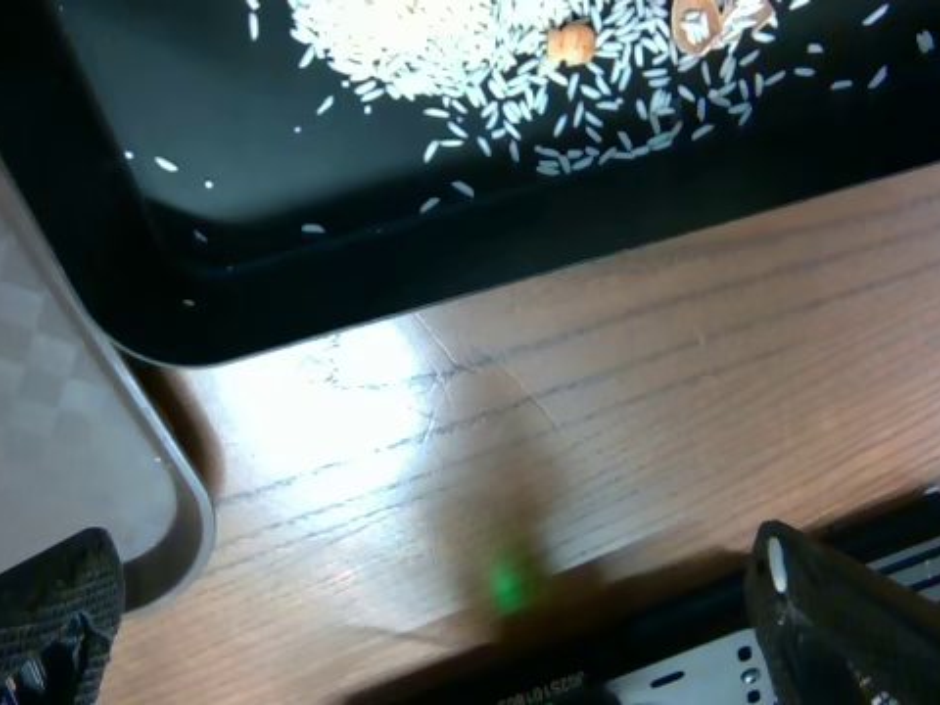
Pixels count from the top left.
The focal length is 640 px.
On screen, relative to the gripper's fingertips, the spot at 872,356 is higher.
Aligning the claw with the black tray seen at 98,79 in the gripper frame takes 83 mm left and 67 mm up.
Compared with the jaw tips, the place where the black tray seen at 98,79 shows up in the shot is higher.
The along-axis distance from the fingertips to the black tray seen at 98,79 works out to 103 mm.
